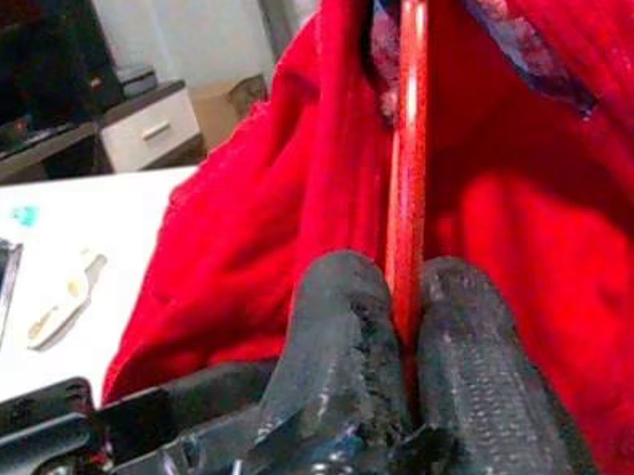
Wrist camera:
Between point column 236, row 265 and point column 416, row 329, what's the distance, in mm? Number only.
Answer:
168
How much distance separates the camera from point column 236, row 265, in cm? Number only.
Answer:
24.3
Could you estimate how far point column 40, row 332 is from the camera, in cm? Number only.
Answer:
62.3
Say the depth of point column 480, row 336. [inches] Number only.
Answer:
2.9
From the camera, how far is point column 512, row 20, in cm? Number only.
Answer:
17.8
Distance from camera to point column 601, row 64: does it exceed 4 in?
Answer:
yes
